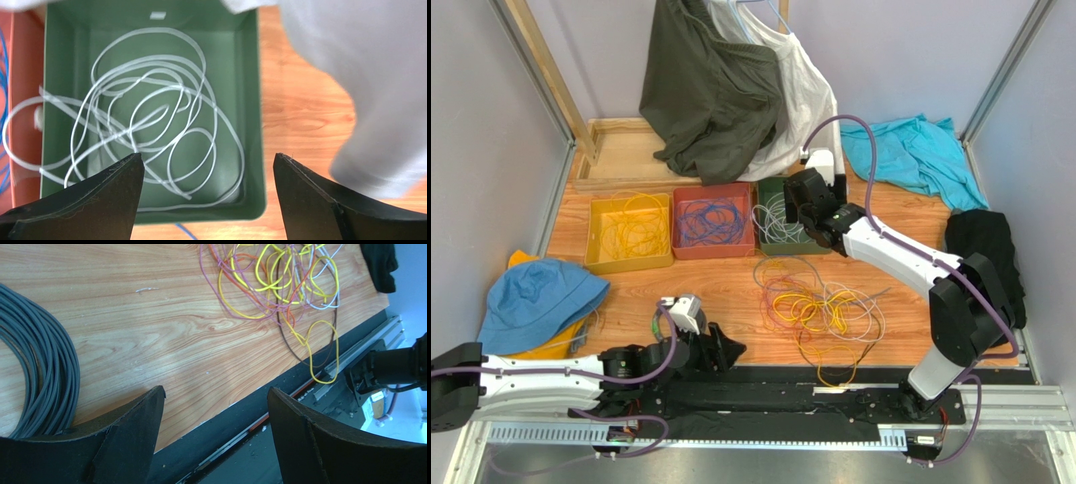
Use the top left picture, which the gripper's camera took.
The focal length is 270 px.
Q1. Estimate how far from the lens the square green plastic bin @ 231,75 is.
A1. 302 mm

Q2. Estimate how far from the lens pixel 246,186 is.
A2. 278 mm

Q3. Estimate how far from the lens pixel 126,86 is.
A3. 286 mm

